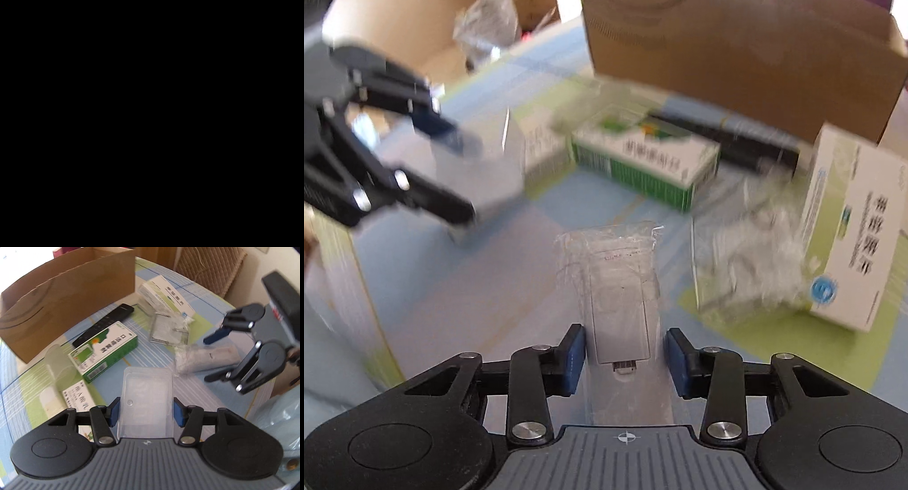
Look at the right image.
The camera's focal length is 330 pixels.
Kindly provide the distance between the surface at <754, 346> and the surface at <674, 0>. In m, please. Approx. 0.281 m
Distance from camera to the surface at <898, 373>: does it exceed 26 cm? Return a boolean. False
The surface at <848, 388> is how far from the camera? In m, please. Approx. 0.059 m
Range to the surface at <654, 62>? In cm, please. Approx. 30.2 cm
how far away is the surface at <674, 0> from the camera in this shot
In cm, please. Approx. 22.8 cm
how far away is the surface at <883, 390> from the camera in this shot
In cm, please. Approx. 13.4 cm
